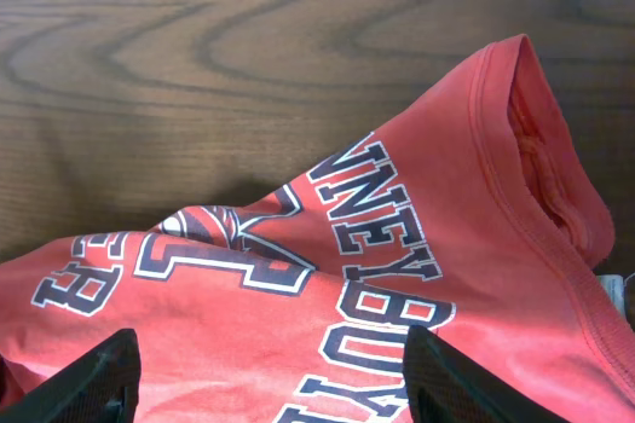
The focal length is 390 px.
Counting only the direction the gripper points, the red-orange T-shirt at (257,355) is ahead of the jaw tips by 74mm.
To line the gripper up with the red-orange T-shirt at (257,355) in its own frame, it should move 6mm left and 71mm down.
